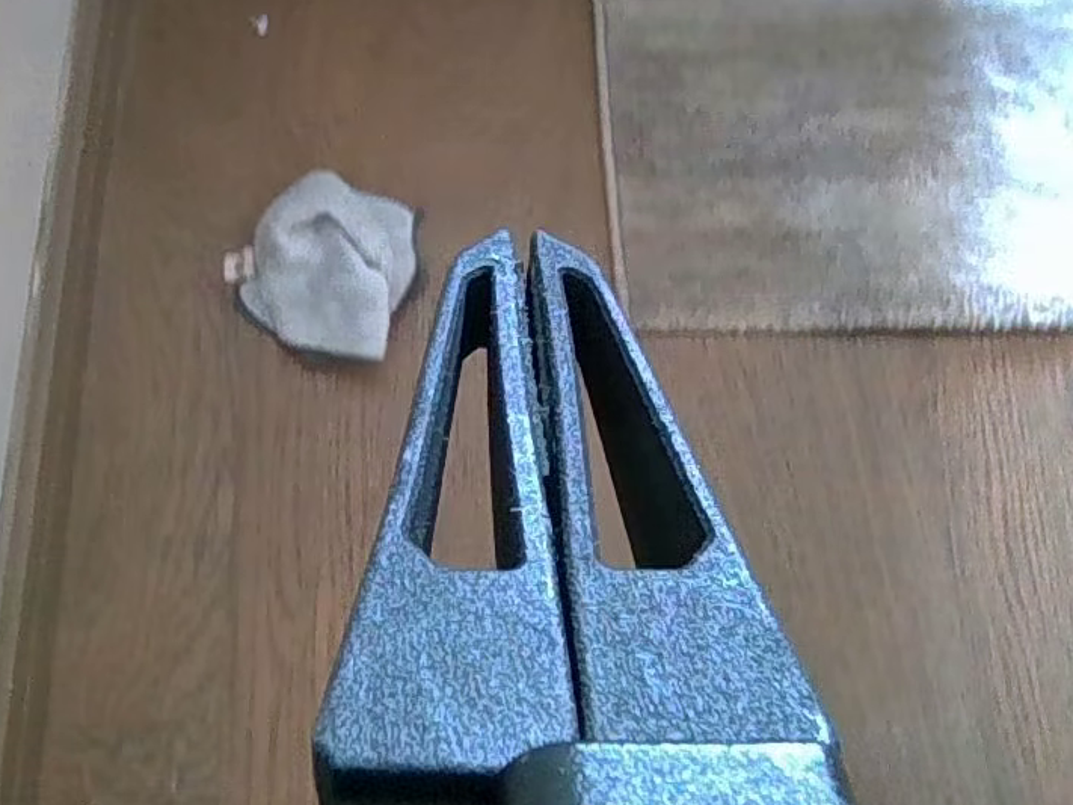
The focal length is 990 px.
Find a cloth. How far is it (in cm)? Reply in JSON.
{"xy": [332, 277], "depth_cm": 69.6}
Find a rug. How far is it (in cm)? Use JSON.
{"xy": [1002, 91], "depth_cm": 79.6}
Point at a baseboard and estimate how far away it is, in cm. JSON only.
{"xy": [17, 642], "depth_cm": 60.3}
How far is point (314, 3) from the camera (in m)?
0.826
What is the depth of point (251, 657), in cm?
66.0
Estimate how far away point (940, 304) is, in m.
0.736
